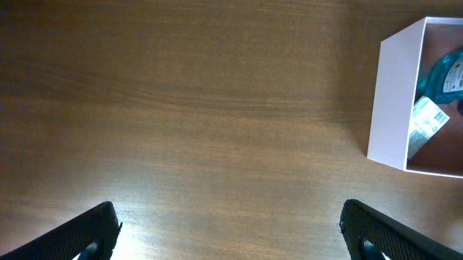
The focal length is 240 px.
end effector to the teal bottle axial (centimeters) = 25.9
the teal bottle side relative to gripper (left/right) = right
